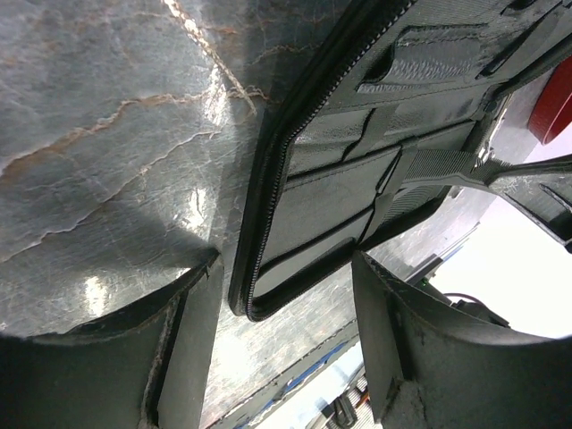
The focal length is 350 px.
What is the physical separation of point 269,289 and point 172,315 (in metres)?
0.100

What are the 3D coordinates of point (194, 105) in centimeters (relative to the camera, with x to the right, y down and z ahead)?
(-2.7, -3.0, 9.6)

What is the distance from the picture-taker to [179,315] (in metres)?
0.091

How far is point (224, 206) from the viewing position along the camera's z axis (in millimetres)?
132

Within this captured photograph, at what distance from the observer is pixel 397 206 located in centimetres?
25.4

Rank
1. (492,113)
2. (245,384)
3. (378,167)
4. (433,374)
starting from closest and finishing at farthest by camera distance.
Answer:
1. (433,374)
2. (378,167)
3. (492,113)
4. (245,384)

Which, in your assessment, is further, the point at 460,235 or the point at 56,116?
the point at 460,235

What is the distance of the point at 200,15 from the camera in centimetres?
8.2

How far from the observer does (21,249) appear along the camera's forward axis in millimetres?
87

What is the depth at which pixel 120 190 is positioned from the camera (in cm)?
9.6

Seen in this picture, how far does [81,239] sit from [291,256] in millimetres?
103

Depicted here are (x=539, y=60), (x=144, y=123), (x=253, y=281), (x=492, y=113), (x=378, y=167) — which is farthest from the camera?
(x=492, y=113)

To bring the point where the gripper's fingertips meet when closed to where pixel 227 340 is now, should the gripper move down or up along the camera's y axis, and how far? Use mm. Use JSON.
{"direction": "down", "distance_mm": 58}

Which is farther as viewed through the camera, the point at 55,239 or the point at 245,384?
the point at 245,384

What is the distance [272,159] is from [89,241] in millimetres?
61

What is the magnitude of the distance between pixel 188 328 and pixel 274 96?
0.251ft

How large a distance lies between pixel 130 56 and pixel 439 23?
88 mm

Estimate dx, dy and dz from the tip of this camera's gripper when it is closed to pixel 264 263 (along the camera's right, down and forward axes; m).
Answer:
(-0.011, 0.004, 0.020)

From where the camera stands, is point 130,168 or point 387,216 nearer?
point 130,168

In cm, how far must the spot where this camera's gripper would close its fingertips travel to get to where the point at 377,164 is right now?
7.5

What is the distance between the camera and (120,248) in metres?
0.109

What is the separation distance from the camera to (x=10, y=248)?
3.34 inches

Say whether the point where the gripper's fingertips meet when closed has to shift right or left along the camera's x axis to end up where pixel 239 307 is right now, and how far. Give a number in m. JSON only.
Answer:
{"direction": "left", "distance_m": 0.024}

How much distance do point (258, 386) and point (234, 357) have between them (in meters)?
0.113

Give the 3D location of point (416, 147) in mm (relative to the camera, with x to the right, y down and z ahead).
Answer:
(75, -40, 207)

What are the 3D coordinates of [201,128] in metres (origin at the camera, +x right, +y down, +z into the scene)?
(-0.026, -0.026, 0.103)

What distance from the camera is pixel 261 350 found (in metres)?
0.269
